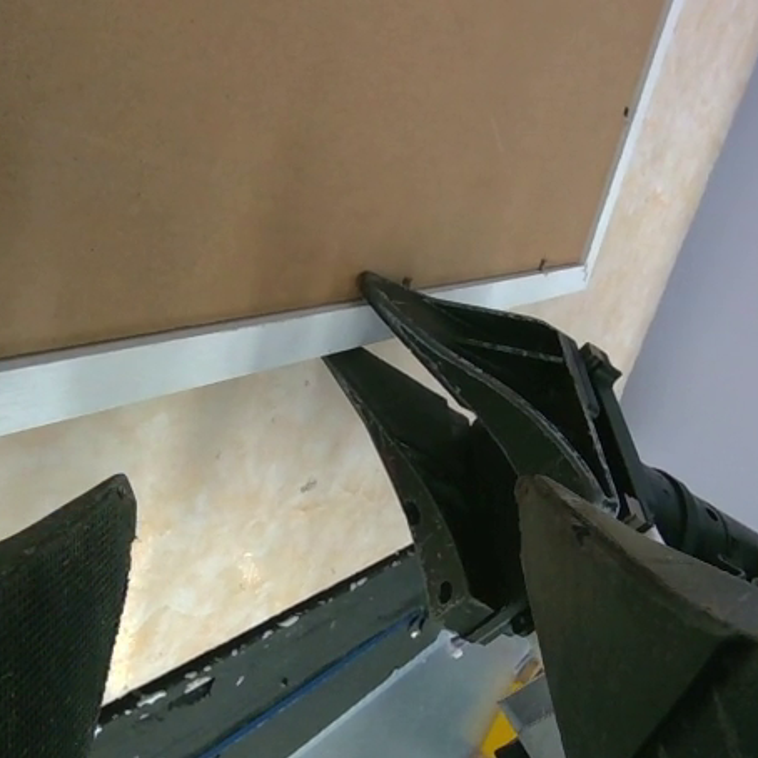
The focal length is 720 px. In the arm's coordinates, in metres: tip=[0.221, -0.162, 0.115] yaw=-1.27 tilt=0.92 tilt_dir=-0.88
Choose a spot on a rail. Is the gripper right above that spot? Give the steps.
Rail: pixel (109, 371)
Going straight down, the gripper lands at: (101, 372)
Error right in the picture ≈ 0.002 m
Error up in the picture ≈ -0.001 m
Picture right, in the arm's axes = (cos(yaw), sin(yaw)) = (cos(-1.27), sin(-1.27)) = (0.296, -0.955)
Picture up, in the arm's axes = (-sin(yaw), cos(yaw)) = (0.955, 0.296)
Move = error right × picture right + error up × picture up = 0.002 × (0.296, -0.955) + (-0.001) × (0.955, 0.296) = (0.000, -0.002) m
New position = tip + move = (0.221, -0.162) + (0.000, -0.002) = (0.221, -0.164) m
Distance to move = √(0.000² + (-0.002)²) = 0.002 m
Lined up (within 0.02 m)? 0.002 < 0.02, so yes
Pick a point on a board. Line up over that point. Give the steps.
Board: pixel (192, 151)
Going straight down, the gripper lands at: (101, 372)
Error right in the picture ≈ 0.040 m
Error up in the picture ≈ 0.050 m
Picture right, in the arm's axes = (cos(yaw), sin(yaw)) = (cos(-1.27), sin(-1.27)) = (0.296, -0.955)
Picture up, in the arm's axes = (-sin(yaw), cos(yaw)) = (0.955, 0.296)
Move = error right × picture right + error up × picture up = 0.040 × (0.296, -0.955) + 0.050 × (0.955, 0.296) = (0.060, -0.023) m
New position = tip + move = (0.221, -0.162) + (0.060, -0.023) = (0.281, -0.185) m
Distance to move = √(0.060² + (-0.023)²) = 0.064 m
Lined up before the move (within 0.02 m)? 0.064 ≥ 0.02, so no
